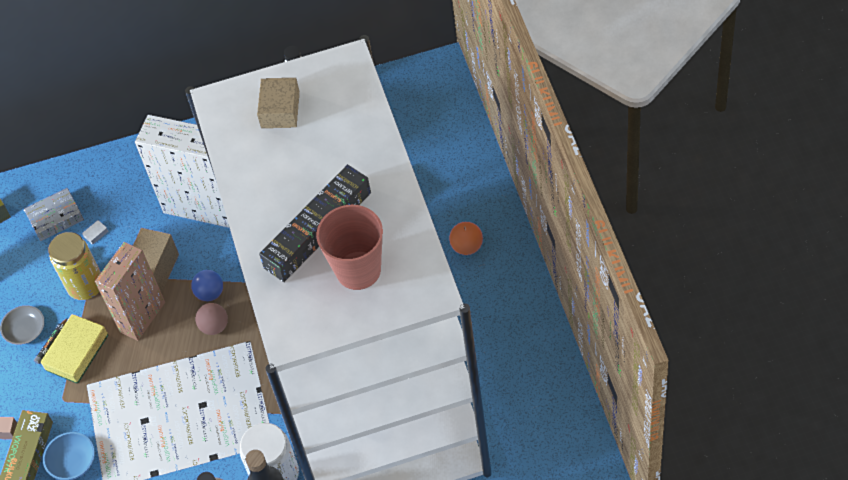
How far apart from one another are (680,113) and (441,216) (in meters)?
1.327

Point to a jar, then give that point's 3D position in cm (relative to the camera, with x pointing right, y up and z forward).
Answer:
(74, 265), at (-61.7, -4.5, 295.2)

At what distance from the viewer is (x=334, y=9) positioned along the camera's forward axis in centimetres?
329.1

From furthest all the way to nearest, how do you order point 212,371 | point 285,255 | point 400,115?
point 400,115 → point 212,371 → point 285,255

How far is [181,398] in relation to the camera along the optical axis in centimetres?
292.3

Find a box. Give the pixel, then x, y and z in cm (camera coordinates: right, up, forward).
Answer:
(180,170), at (-43.4, 12.4, 298.1)

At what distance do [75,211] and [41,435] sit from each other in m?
0.462

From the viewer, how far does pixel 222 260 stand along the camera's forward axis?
10.071 ft

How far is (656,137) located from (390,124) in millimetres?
1795

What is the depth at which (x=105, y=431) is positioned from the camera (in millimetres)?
2902

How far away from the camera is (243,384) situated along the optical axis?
2.927m

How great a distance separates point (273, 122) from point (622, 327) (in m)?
0.603

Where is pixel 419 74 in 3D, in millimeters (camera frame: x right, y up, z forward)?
(-9, 322, 3259)

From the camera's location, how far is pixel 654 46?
3.762 m

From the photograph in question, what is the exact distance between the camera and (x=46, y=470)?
2.842 metres

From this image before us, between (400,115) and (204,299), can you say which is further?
(400,115)

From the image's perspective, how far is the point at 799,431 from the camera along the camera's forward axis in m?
3.729

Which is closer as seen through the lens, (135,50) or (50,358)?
(50,358)

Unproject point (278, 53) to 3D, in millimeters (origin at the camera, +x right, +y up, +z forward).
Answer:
(-291, 373, 3350)
